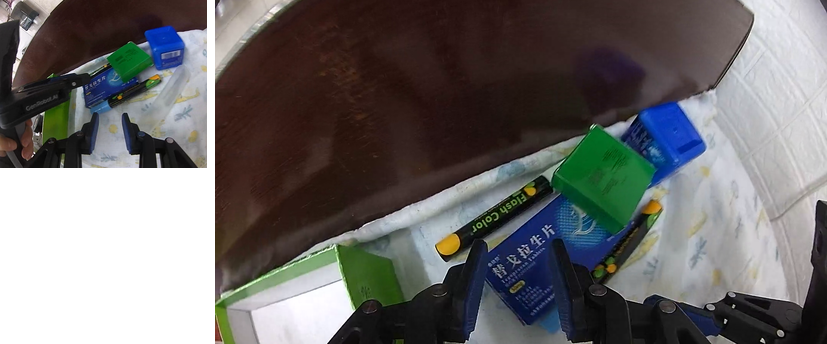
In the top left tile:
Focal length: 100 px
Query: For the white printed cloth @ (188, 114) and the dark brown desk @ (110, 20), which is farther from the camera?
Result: dark brown desk
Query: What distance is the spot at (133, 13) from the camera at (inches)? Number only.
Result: 4.7
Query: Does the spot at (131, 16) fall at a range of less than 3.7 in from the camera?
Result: No
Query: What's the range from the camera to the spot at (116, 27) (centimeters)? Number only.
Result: 14.5
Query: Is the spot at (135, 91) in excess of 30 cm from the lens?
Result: No
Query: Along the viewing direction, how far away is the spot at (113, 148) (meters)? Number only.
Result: 0.130
